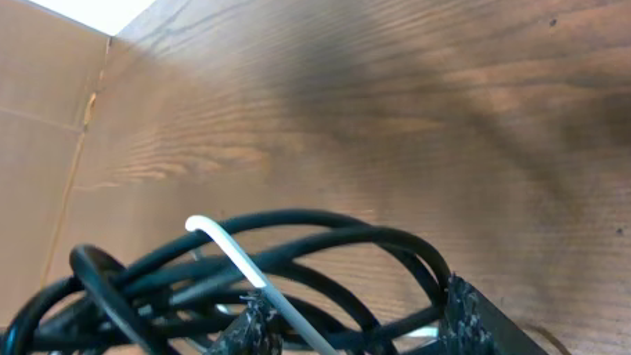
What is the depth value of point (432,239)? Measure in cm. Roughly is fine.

26 centimeters.

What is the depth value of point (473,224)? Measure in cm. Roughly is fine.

24 centimeters.

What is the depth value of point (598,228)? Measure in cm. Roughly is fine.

19 centimeters.

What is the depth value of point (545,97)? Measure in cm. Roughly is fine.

23 centimeters.

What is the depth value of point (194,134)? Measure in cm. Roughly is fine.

54 centimeters.

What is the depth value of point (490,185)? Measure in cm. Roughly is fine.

24 centimeters.

